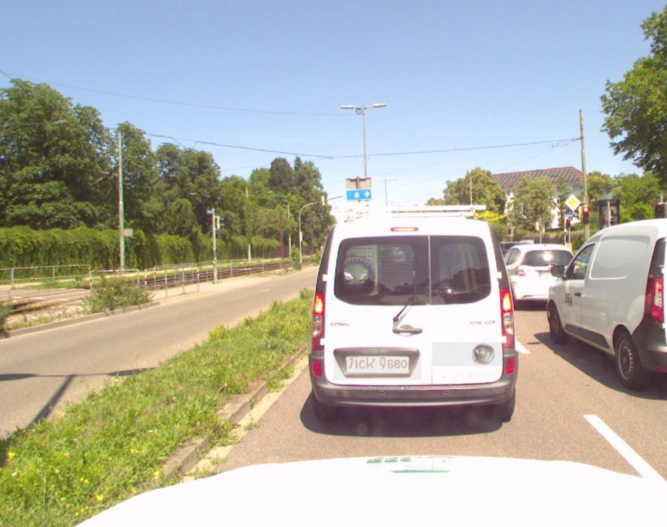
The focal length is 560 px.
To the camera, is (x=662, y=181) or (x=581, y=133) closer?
(x=581, y=133)

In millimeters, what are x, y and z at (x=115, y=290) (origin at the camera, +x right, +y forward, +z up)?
(-5885, 16583, -732)

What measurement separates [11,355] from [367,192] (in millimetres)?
18540

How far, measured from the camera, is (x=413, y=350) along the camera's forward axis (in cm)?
442

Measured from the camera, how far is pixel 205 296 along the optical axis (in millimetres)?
20824

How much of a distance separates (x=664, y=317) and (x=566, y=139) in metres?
36.0

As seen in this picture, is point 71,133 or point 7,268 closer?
point 7,268

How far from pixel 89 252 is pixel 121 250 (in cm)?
376

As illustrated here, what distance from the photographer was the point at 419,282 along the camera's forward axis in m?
4.46

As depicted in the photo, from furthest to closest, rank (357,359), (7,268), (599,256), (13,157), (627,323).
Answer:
(13,157) > (7,268) > (599,256) > (627,323) > (357,359)

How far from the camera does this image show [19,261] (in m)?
34.0

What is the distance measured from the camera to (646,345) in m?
5.16

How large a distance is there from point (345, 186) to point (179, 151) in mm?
48582

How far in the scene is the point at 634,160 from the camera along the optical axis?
141 feet

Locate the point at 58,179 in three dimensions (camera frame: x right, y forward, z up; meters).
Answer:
(-21.32, 47.53, 6.64)

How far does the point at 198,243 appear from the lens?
6092 centimetres

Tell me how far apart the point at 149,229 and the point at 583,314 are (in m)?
54.0

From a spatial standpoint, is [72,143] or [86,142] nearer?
[72,143]

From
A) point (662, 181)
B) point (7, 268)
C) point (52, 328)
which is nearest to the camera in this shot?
point (52, 328)

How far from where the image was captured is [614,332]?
19.9ft

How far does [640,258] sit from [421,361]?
2.76 meters

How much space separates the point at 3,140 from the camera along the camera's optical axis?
161 feet

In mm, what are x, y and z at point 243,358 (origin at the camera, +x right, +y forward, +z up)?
(-1024, 6959, -1112)
